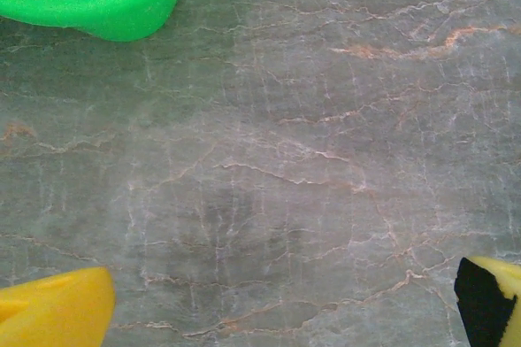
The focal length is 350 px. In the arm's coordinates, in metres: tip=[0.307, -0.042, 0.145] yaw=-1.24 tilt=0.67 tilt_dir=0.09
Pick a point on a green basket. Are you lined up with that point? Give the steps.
Green basket: pixel (115, 9)
Going straight down, the gripper lands at: (246, 242)
Error right in the picture ≈ -0.062 m
Error up in the picture ≈ 0.100 m
Picture right, in the arm's axes = (cos(yaw), sin(yaw)) = (cos(-1.24), sin(-1.24)) = (0.325, -0.946)
Picture up, in the arm's axes = (-sin(yaw), cos(yaw)) = (0.946, 0.325)
Move = error right * picture right + error up * picture up = -0.062 * (0.325, -0.946) + 0.100 * (0.946, 0.325) = (0.074, 0.091) m
New position = tip + move = (0.307, -0.042) + (0.074, 0.091) = (0.381, 0.049) m
Length of the move = sqrt(0.074^2 + 0.091^2) = 0.117 m
Lined up (within 0.02 m)? 0.117 >= 0.02, so no
